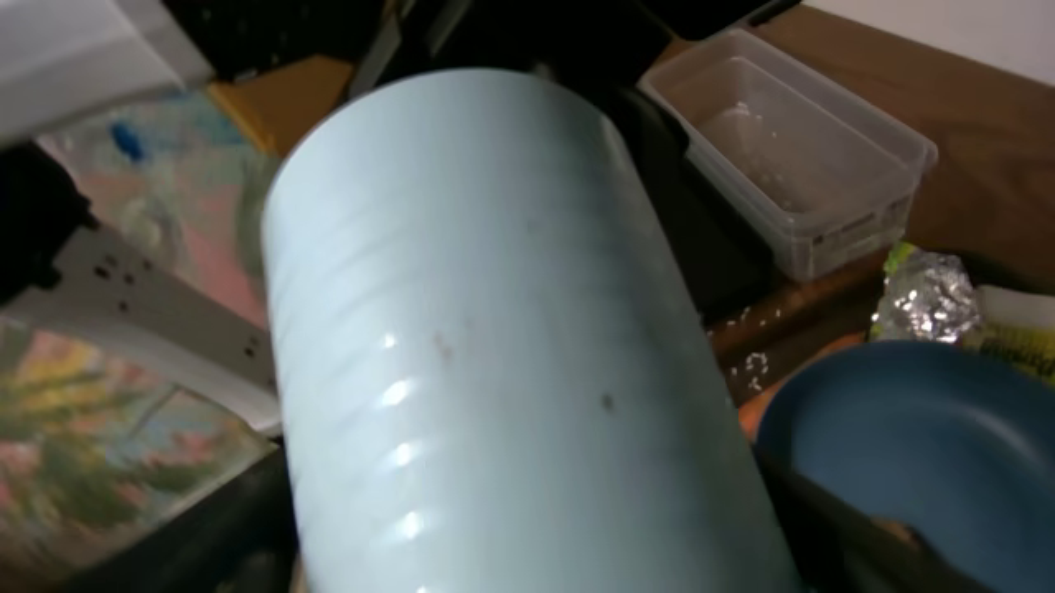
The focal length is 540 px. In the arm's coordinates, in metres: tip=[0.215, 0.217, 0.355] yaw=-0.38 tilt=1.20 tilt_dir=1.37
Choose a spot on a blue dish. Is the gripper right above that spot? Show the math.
Blue dish: at (910, 422)
Where the gripper would land: (521, 490)
Error right in the image: about 0.156 m
Error up in the image: about 0.157 m
Image right, in the arm's axes = (cos(yaw), sin(yaw)) = (cos(-0.38), sin(-0.38)) = (0.929, -0.371)
Image up, in the arm's axes = (-sin(yaw), cos(yaw)) = (0.371, 0.929)
Move = error right * image right + error up * image up = 0.156 * (0.929, -0.371) + 0.157 * (0.371, 0.929) = (0.203, 0.088) m
New position = tip + move = (0.215, 0.217) + (0.203, 0.088) = (0.418, 0.305) m
Distance to move = sqrt(0.203^2 + 0.088^2) = 0.221 m
Lined up (within 0.02 m)? 0.221 >= 0.02, so no
